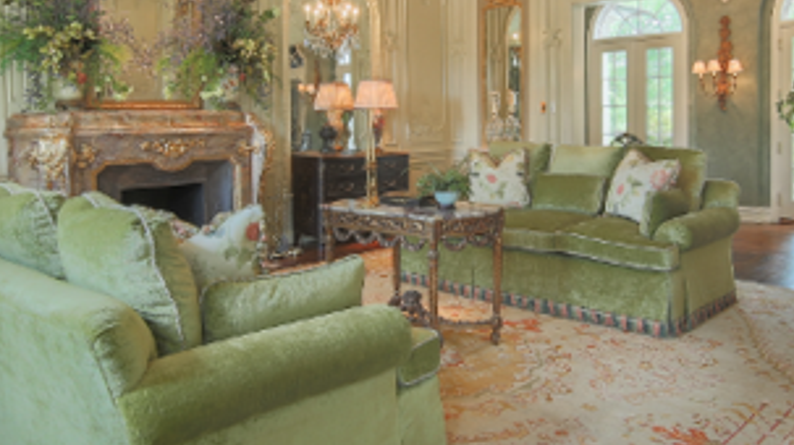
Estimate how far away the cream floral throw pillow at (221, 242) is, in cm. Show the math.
Endpoints: (179, 246), (263, 217)
Actual size ≈ 23.9 cm
Size in the image = √((263 − 179)² + (246 − 217)²) = 89 px
Focal length ≈ 760 px
Depth = focal length × actual size / size in the image = 760 × 23.9 / 89 = 204.1 cm
